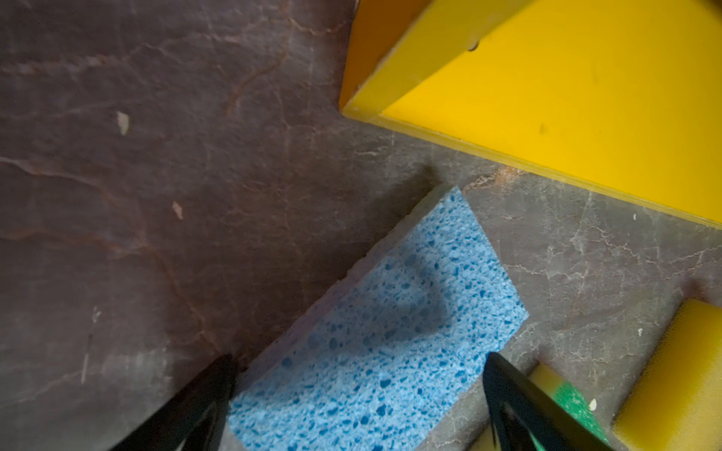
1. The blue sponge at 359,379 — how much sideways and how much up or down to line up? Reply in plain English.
To aim the arm at the blue sponge at 359,379, jog it 0 mm to the right and 9 mm down.
